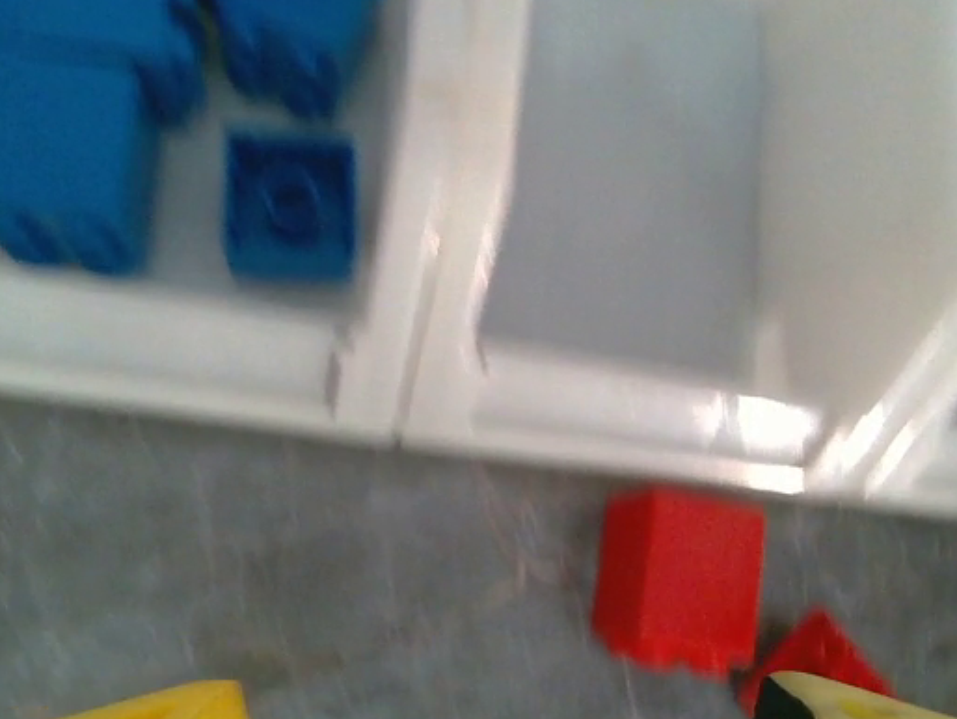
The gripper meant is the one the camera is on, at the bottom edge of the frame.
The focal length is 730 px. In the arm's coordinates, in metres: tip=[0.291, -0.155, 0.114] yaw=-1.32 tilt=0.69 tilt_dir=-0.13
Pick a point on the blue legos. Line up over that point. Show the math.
Blue legos: pixel (58, 144)
Where the gripper would land: (387, 645)
Gap right in the picture ~ -0.079 m
Gap up in the picture ~ 0.112 m
Picture right, in the arm's axes = (cos(yaw), sin(yaw)) = (cos(-1.32), sin(-1.32)) = (0.248, -0.969)
Picture up, in the arm's axes = (-sin(yaw), cos(yaw)) = (0.969, 0.248)
Move = gap right * picture right + gap up * picture up = -0.079 * (0.248, -0.969) + 0.112 * (0.969, 0.248) = (0.089, 0.104) m
Goal = tip + move = (0.291, -0.155) + (0.089, 0.104) = (0.380, -0.051) m
Distance to move = sqrt(0.089**2 + 0.104**2) = 0.137 m
Lined up before moving (within 0.02 m)? 0.137 >= 0.02, so no
